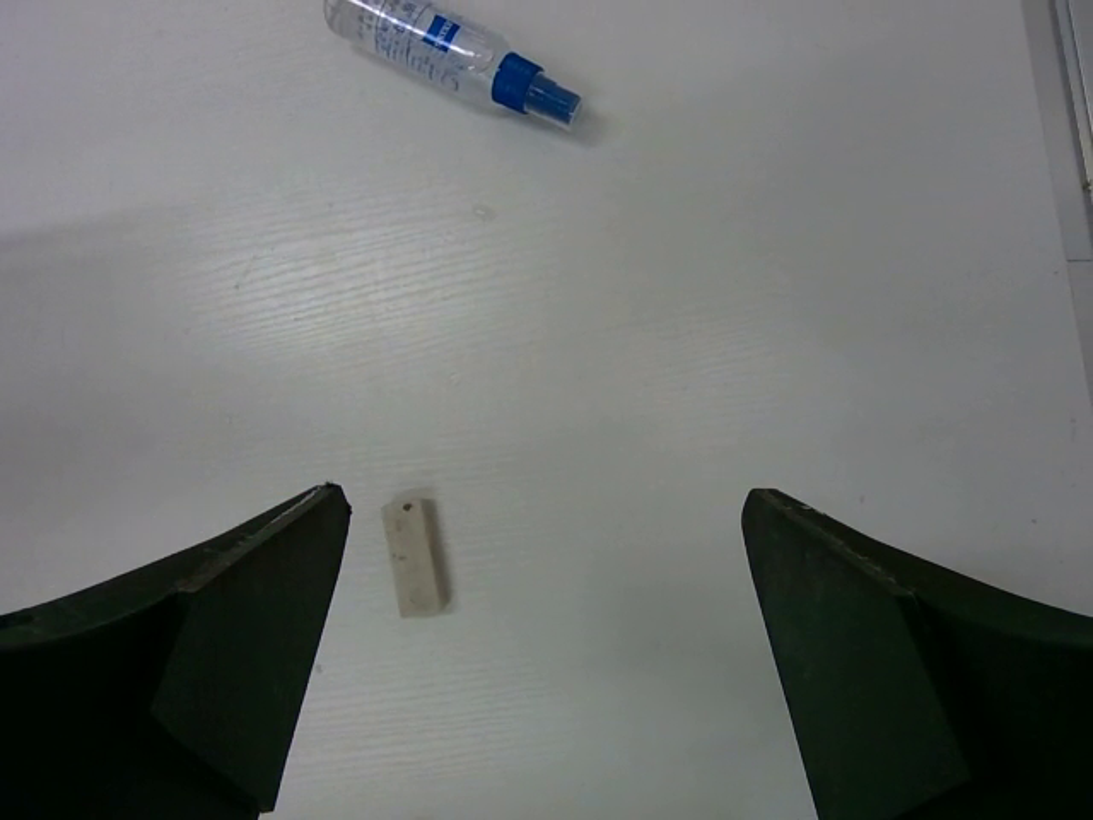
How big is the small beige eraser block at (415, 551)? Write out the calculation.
Actual size ≈ 5.4 cm
Edges: (406, 500), (427, 616)
Size in the image = √((427 − 406)² + (616 − 500)²) = 118 px
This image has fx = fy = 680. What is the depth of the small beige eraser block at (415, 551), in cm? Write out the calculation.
Depth = focal length × actual size ÷ size in the image = 680 × 5.4 ÷ 118 = 31.1 cm
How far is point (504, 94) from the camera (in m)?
0.30
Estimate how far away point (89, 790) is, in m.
0.07
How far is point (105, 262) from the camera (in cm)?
34.6
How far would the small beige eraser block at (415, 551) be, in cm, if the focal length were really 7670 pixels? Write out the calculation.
Depth = focal length × actual size ÷ size in the image = 7670 × 5.4 ÷ 118 = 351.0 cm
